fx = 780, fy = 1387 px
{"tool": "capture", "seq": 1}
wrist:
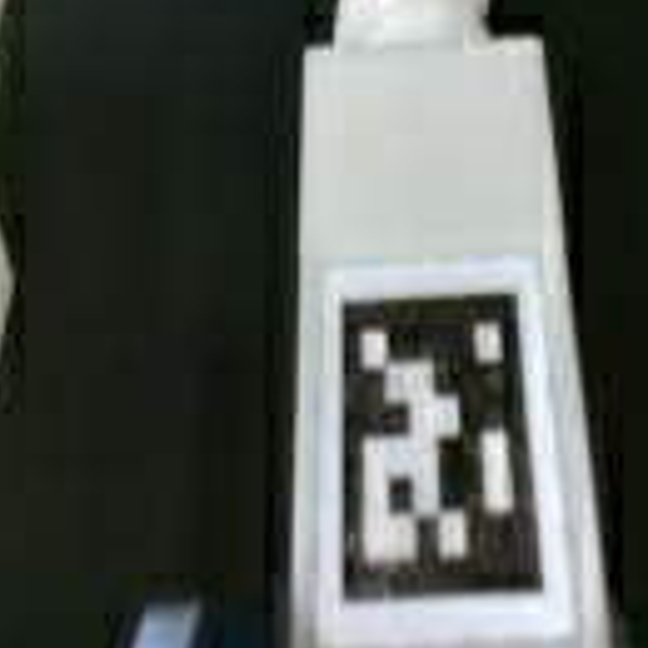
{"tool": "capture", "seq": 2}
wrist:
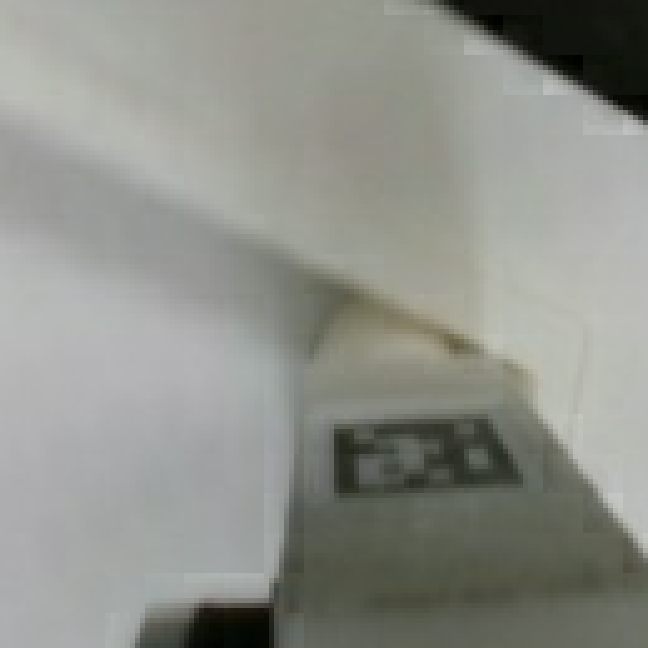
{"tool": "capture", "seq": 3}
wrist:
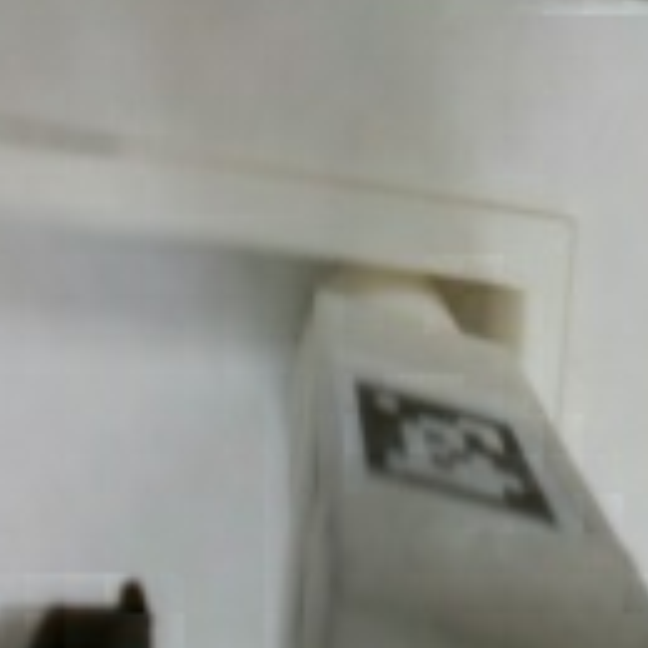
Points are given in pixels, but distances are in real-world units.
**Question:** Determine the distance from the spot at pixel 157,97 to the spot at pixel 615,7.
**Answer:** 7.0 cm.

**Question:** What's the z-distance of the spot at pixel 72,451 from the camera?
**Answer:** 15.0 cm.

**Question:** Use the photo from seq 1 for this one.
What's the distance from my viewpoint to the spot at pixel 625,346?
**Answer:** 11.5 cm.

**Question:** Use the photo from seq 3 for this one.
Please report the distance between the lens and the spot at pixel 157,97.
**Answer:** 11.8 cm.

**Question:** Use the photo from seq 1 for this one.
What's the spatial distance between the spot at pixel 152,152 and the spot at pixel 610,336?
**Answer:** 7.4 cm.

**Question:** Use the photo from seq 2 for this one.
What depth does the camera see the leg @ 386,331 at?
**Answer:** 13.3 cm.

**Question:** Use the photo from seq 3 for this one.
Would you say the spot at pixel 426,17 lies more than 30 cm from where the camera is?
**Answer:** No.

